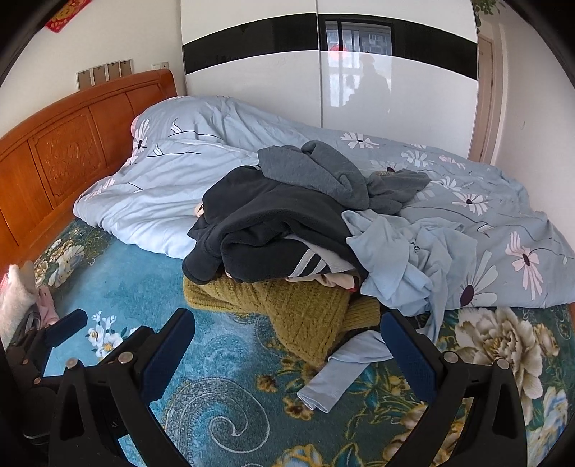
Input: Please tell me the depth of the spot at pixel (370,400) as seen from the camera. Measure in centimeters.
Output: The distance between the lens and the spot at pixel (370,400) is 21.8 centimetres.
Input: Could you figure out which of the teal floral blanket near (125,273) and the spot at pixel (383,281) is farther away? Write None for anything that's not in the picture.
Output: Depth comparison of the teal floral blanket near (125,273) and the spot at pixel (383,281): the farther is the teal floral blanket near (125,273).
Input: Check whether the camera can see a dark fleece.
Output: yes
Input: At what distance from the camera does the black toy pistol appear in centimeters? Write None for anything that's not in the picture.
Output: None
Input: Point to the mustard knit sweater. Write None for anything that's not in the picture.
Output: (287,309)
Input: Find the light blue shirt and give the pixel. Write None for anything that's not in the picture.
Output: (395,259)
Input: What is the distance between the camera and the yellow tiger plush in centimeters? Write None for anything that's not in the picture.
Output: None
